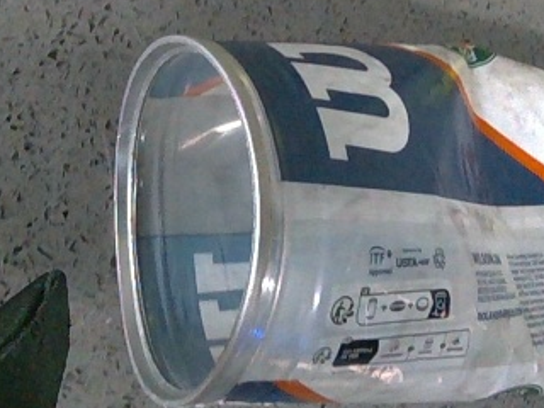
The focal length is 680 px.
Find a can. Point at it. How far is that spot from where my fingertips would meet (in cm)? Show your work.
Where the fingertips would meet: at (337, 301), depth ≈ 10.2 cm
Can: at (356, 223), depth ≈ 12.9 cm
Ahead = object depth - fingertip depth = 12.9 - 10.2 = 2.7 cm
Right of the fingertips ≈ 0.6 cm
Down from the fingertips ≈ -0.9 cm
Total distance = √(ahead² + right² + down²) = √(2.7² + 0.6² + (-0.9)²) = 2.9 cm
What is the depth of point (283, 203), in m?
0.121
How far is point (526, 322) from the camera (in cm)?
15.7
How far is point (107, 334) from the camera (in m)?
0.172
